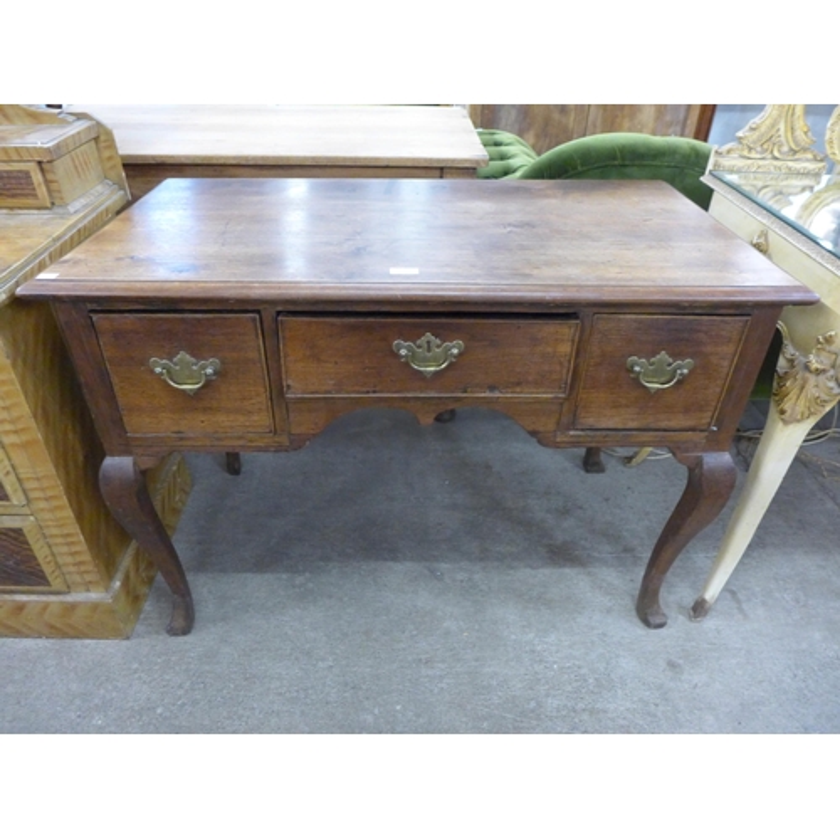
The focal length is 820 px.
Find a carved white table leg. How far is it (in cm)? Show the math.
Location: (753, 501)
Edges: (698, 620), (792, 424)
Size in the image = √((792 − 698)² + (620 − 424)²) = 217 px
Actual size ≈ 37.4 cm
Depth = focal length × actual size ÷ size in the image = 820 × 37.4 ÷ 217 = 141.3 cm
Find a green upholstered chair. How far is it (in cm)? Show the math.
Location: (605, 160)
Edges: (488, 153), (706, 165)
Size in the image = √((706 − 488)² + (165 − 153)²) = 218 px
Actual size ≈ 45.2 cm
Depth = focal length × actual size ÷ size in the image = 820 × 45.2 ÷ 218 = 170.0 cm
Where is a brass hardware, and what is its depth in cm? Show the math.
Location: (429, 353)
Edges: (393, 350), (461, 353)
Size in the image = √((461 − 393)² + (353 − 350)²) = 68 px
Actual size ≈ 9.5 cm
Depth = focal length × actual size ÷ size in the image = 820 × 9.5 ÷ 68 = 114.6 cm
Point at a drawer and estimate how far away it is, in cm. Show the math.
Location: (425, 357)
Edges: (284, 357), (573, 353)
Size in the image = √((573 − 284)² + (357 − 353)²) = 289 px
Actual size ≈ 41.2 cm
Depth = focal length × actual size ÷ size in the image = 820 × 41.2 ÷ 289 = 116.9 cm
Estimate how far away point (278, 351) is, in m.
1.16
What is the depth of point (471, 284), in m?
1.12
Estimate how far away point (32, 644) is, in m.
1.50
